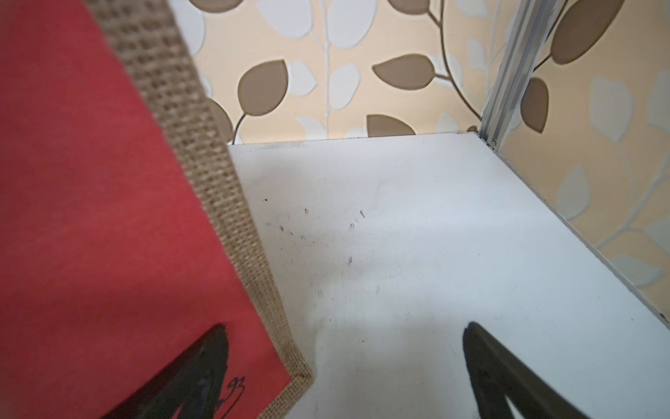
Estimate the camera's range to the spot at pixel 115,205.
0.063 m

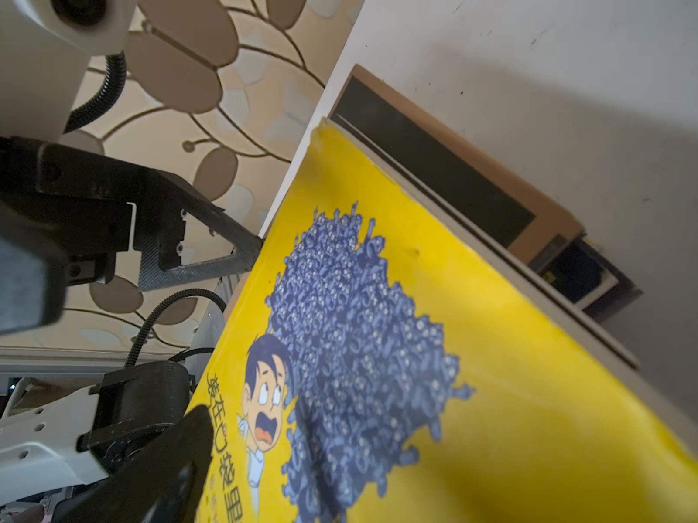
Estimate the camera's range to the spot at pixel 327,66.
0.492 m

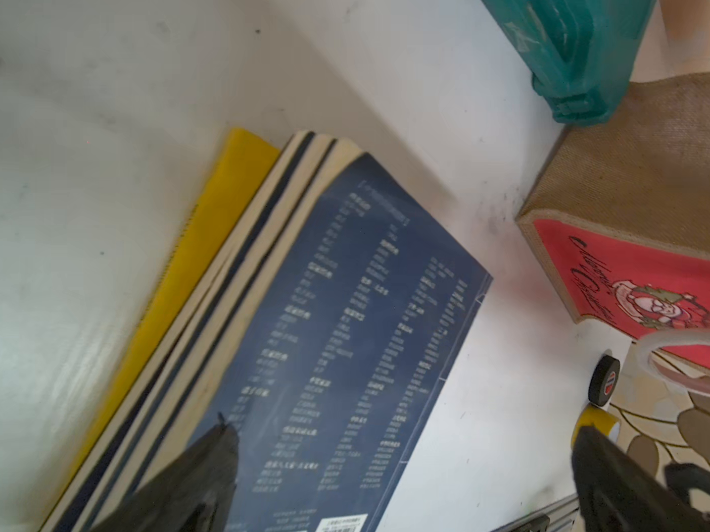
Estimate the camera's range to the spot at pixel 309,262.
0.124 m

